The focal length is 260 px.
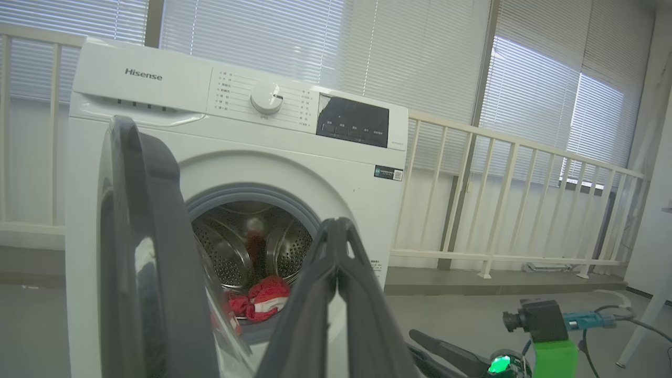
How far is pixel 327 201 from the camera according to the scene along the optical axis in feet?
1.579

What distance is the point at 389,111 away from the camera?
0.471 metres
